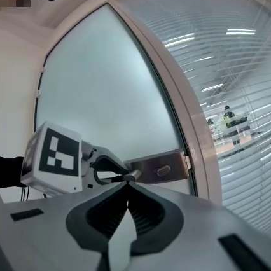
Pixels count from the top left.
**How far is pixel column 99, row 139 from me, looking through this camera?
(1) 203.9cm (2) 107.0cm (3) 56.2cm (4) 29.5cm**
(4) 29.5cm

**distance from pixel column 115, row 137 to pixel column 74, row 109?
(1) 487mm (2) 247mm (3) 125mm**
(2) 247mm

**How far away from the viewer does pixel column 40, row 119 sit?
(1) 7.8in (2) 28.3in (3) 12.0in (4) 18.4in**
(4) 18.4in

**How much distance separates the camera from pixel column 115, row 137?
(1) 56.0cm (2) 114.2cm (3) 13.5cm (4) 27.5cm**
(4) 27.5cm

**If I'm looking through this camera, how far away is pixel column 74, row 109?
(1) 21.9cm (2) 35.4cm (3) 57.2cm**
(2) 35.4cm

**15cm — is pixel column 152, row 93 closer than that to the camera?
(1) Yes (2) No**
(2) No

